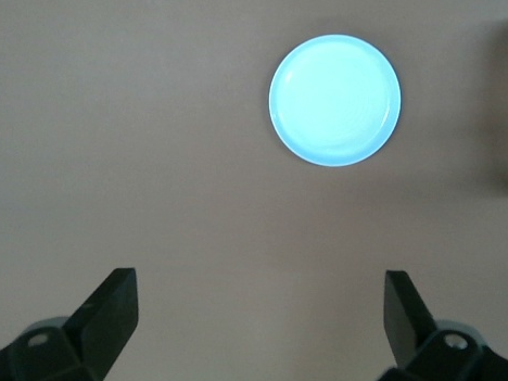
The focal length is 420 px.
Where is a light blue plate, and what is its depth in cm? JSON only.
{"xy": [334, 94], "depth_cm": 60.9}
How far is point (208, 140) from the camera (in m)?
0.635
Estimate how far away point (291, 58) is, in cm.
60.1
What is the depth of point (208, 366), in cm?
67.8
